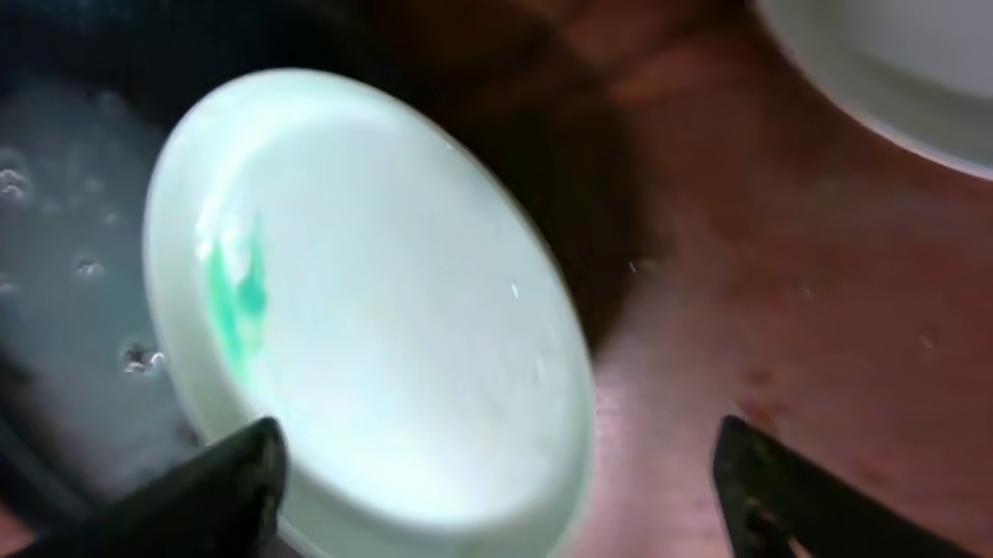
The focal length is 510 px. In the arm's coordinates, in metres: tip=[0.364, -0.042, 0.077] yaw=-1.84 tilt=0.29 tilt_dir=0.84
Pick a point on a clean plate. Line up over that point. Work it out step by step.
Clean plate: pixel (891, 62)
Where the gripper would land: (551, 318)
Error right in the picture ~ 0.081 m
Error up in the picture ~ 0.075 m
Picture right, in the arm's axes = (cos(yaw), sin(yaw)) = (cos(-1.84), sin(-1.84)) = (-0.266, -0.964)
Picture up, in the arm's axes = (-sin(yaw), cos(yaw)) = (0.964, -0.266)
Move = error right * picture right + error up * picture up = 0.081 * (-0.266, -0.964) + 0.075 * (0.964, -0.266) = (0.051, -0.098) m
New position = tip + move = (0.364, -0.042) + (0.051, -0.098) = (0.415, -0.140) m
Length of the move = sqrt(0.051**2 + (-0.098)**2) = 0.110 m
Lined up to begin with (within 0.02 m)? 0.110 >= 0.02, so no
